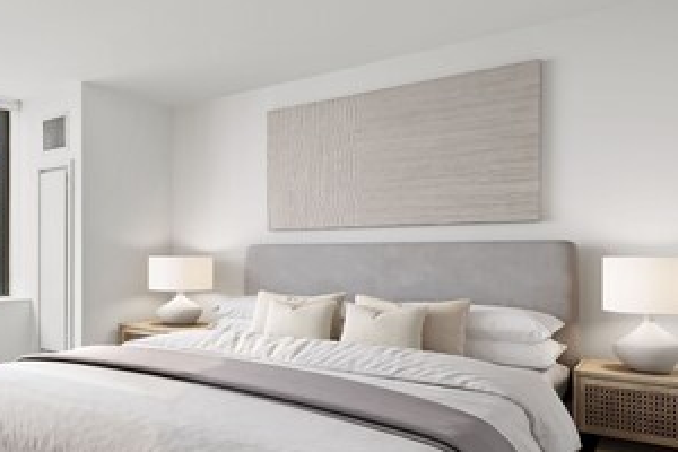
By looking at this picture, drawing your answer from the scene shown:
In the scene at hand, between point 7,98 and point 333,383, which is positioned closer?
point 333,383

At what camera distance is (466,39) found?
4.05 metres

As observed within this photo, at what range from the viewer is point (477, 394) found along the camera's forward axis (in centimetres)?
245

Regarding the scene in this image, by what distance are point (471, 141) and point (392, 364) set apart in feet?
5.71

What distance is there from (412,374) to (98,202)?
9.47ft

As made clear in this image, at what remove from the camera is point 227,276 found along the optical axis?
4.78 m

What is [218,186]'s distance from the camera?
4881 mm

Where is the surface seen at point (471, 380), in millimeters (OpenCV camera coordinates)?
(483, 621, 2548)

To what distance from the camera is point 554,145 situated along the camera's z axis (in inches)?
152

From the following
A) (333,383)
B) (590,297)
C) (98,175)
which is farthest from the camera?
(98,175)

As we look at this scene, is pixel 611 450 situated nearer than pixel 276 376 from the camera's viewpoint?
No

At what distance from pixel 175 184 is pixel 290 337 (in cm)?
237

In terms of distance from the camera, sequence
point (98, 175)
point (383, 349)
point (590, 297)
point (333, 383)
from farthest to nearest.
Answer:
point (98, 175), point (590, 297), point (383, 349), point (333, 383)

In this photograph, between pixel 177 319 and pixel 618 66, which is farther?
pixel 177 319

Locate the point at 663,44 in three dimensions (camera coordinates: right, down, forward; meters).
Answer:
(1.57, -0.92, 3.66)

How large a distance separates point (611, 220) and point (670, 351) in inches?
31.0

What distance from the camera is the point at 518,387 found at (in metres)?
2.58

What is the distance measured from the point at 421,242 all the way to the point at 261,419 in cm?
230

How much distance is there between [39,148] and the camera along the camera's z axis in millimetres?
4551

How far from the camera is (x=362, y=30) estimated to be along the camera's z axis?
3.74m

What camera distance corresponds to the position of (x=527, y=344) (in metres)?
3.30

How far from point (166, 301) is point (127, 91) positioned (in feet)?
5.89

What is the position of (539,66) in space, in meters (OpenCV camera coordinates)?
(1.06, -0.89, 3.86)
